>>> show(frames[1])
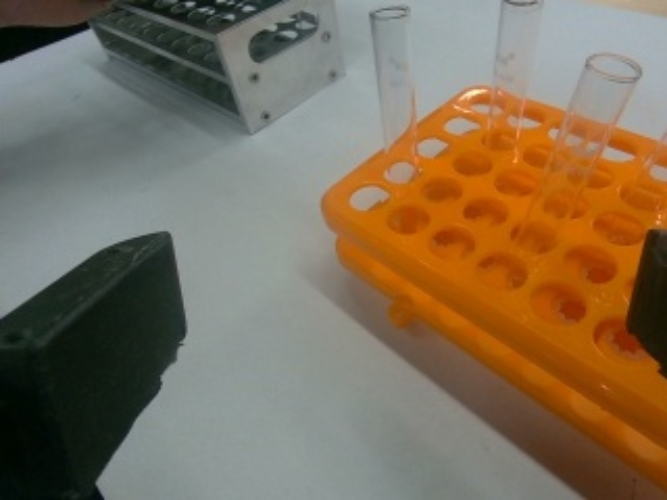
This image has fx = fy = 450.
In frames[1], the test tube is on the right.
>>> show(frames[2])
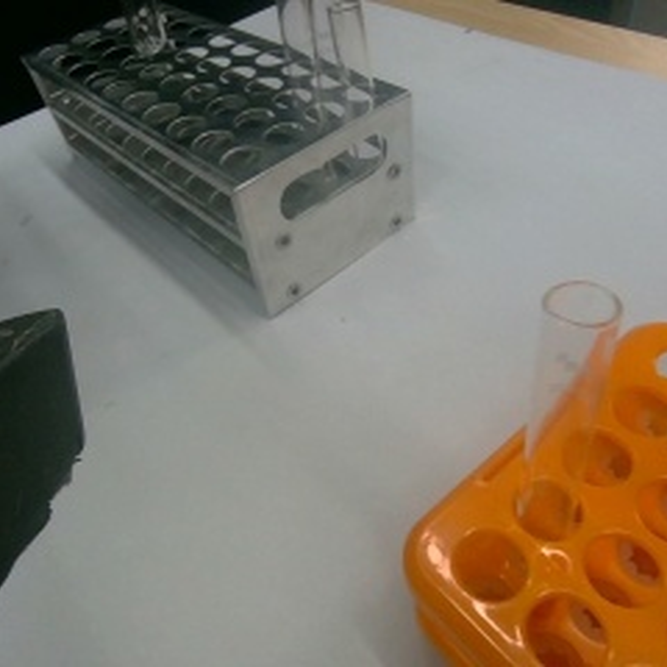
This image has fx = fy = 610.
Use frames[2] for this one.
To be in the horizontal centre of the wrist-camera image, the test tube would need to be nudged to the left.
